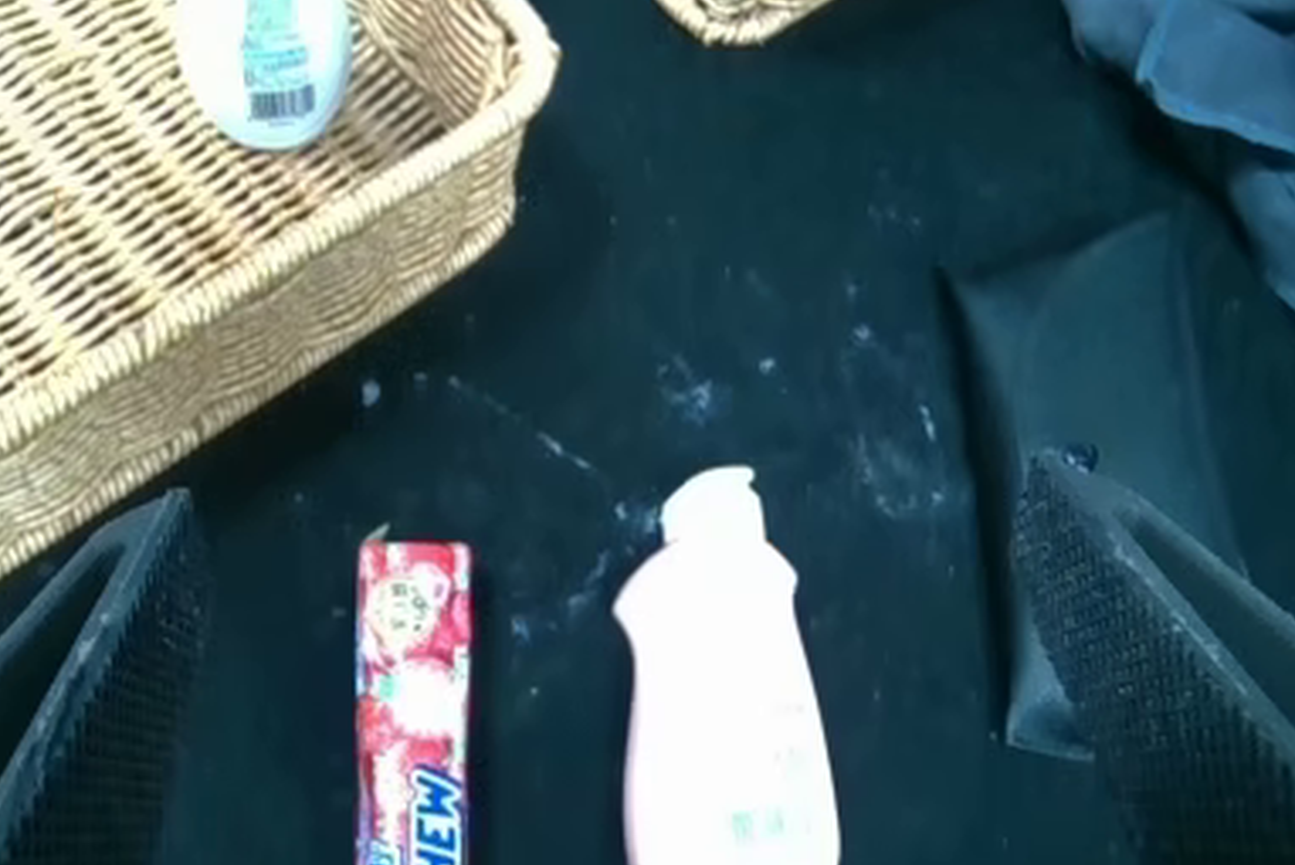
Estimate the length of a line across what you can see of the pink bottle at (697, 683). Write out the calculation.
Physical size ≈ 4.6 cm
Endpoints: (636, 688), (809, 675)
Size in the image = √((809 - 636)² + (688 - 675)²) = 173 px
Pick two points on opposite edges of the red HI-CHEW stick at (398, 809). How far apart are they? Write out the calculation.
Physical size ≈ 2.6 cm
Endpoints: (361, 809), (466, 809)
Size in the image = 466 - 361 = 105 px
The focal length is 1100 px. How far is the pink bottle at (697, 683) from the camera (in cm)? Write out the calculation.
Depth = focal length · physical size / size in the image = 1100 · 4.6 / 173 = 29.2 cm
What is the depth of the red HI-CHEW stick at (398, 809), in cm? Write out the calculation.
Depth = focal length · physical size / size in the image = 1100 · 2.6 / 105 = 27.2 cm
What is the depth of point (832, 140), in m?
0.38
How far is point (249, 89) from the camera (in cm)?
31.0
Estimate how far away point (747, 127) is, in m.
0.38
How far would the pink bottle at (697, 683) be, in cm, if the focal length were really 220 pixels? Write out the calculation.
Depth = focal length · physical size / size in the image = 220 · 4.6 / 173 = 5.8 cm
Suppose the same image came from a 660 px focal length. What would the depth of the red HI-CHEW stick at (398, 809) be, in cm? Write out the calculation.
Depth = focal length · physical size / size in the image = 660 · 2.6 / 105 = 16.3 cm
